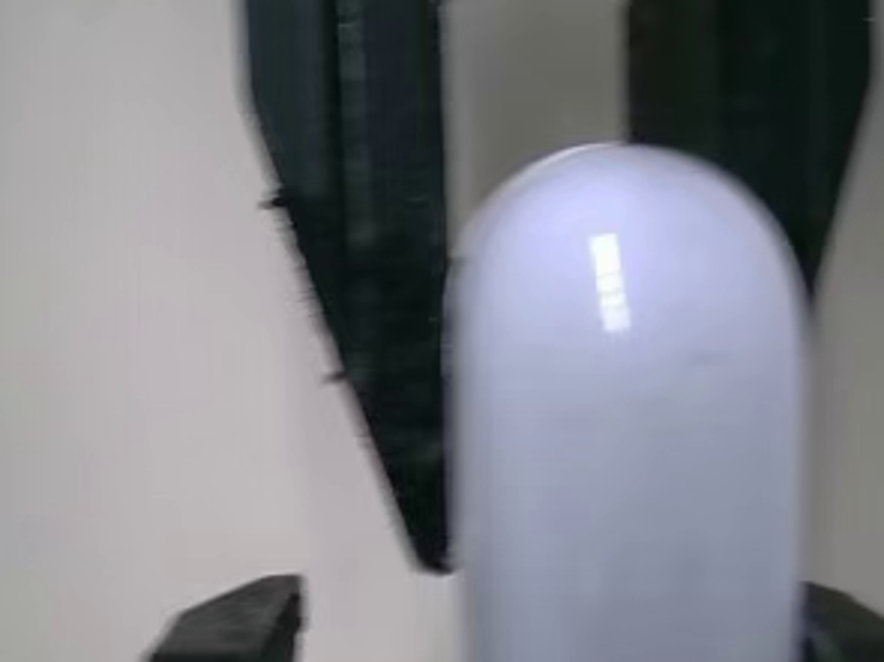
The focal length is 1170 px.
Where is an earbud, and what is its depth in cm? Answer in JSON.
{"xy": [627, 298], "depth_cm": 6.5}
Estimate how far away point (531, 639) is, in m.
0.071
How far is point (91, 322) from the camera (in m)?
0.177
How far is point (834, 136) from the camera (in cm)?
8.8
